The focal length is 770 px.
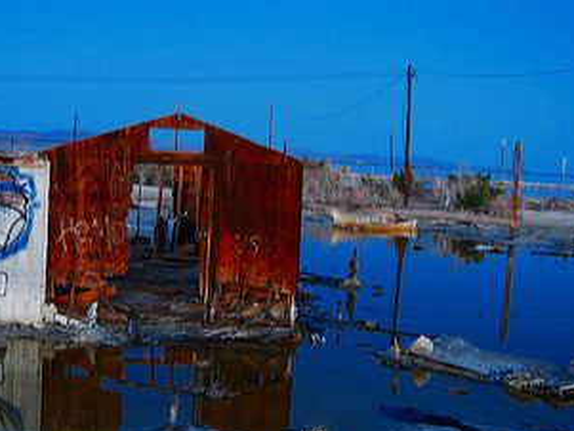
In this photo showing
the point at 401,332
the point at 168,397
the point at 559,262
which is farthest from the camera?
the point at 559,262

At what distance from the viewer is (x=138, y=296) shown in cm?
1650

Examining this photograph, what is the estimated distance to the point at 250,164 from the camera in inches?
595

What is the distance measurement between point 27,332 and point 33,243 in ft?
5.38

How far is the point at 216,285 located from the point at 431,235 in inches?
911

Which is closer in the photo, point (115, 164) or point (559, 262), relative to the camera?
point (115, 164)

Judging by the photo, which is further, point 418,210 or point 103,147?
point 418,210

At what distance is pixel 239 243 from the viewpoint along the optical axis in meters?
15.2

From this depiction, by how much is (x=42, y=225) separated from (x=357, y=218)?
2603 centimetres

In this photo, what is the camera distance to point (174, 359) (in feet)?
42.6

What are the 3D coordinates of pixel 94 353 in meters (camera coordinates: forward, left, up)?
(12.87, 3.30, -2.38)

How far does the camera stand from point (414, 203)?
51.5 meters

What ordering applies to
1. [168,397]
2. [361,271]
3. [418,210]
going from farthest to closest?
[418,210], [361,271], [168,397]

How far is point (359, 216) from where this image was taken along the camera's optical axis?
41084 mm

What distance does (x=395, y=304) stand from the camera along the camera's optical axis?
19.8m

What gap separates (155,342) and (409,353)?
453 centimetres

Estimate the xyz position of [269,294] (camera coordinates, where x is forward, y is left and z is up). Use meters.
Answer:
(15.17, 0.36, -1.55)

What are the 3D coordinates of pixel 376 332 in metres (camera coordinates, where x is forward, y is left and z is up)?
(16.26, -1.80, -2.42)

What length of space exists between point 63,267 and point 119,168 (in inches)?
85.3

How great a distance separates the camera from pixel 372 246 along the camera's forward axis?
103 feet

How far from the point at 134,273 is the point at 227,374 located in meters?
7.56

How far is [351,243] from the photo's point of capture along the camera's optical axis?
106 feet

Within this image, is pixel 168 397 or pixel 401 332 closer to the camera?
pixel 168 397
